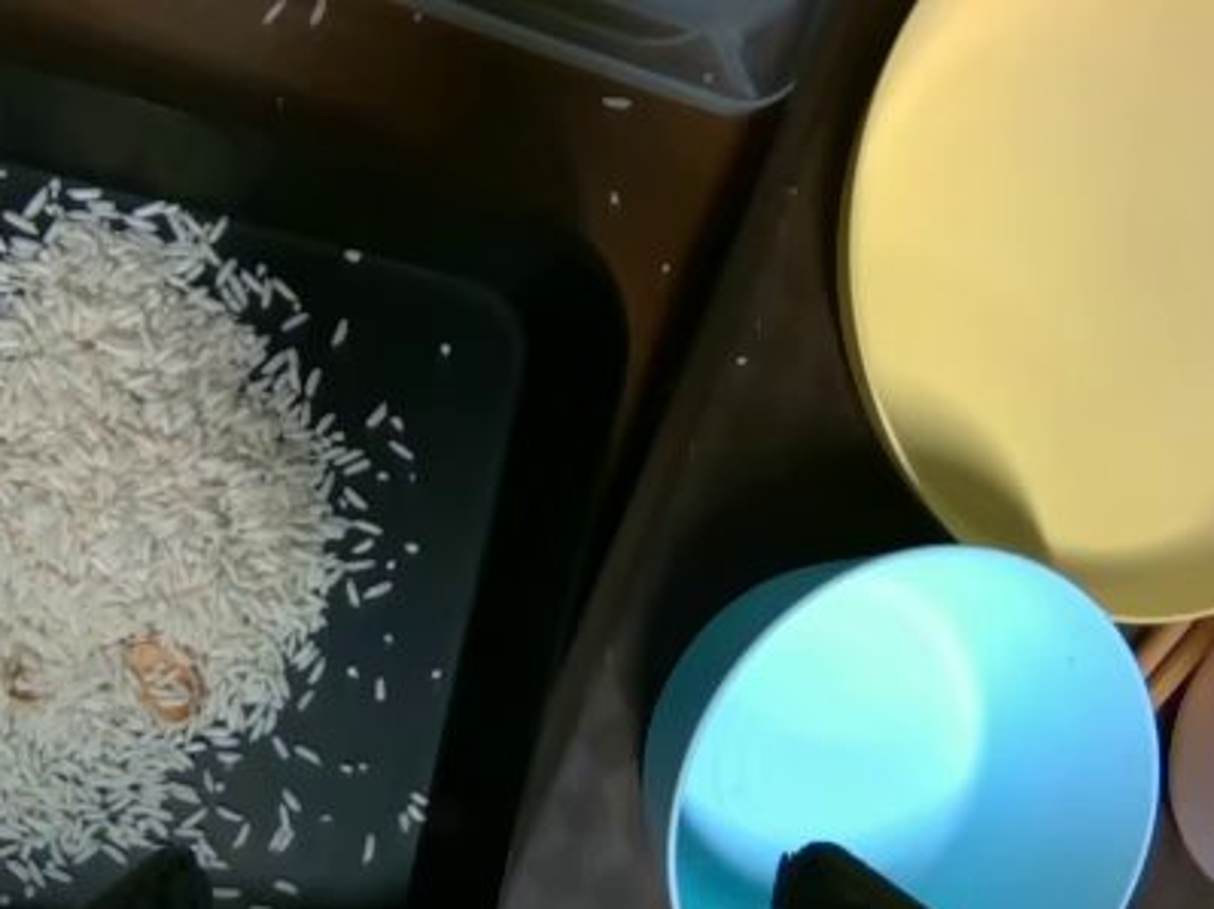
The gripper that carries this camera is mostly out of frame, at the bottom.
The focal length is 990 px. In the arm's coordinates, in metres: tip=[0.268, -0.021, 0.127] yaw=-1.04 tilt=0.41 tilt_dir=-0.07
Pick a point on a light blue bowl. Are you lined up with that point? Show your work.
Light blue bowl: at (902, 709)
Spot straight below the gripper: (343, 625)
Error right in the picture ~ 0.143 m
Error up in the picture ~ -0.027 m
Picture right, in the arm's axes = (cos(yaw), sin(yaw)) = (cos(-1.04), sin(-1.04)) = (0.506, -0.862)
Picture up, in the arm's axes = (-sin(yaw), cos(yaw)) = (0.862, 0.506)
Move = error right * picture right + error up * picture up = 0.143 * (0.506, -0.862) + (-0.027) * (0.862, 0.506) = (0.049, -0.137) m
Target = tip + move = (0.268, -0.021) + (0.049, -0.137) = (0.317, -0.158) m
Distance to move = sqrt(0.049**2 + (-0.137)**2) = 0.145 m
Lined up (within 0.02 m)? 0.145 >= 0.02, so no
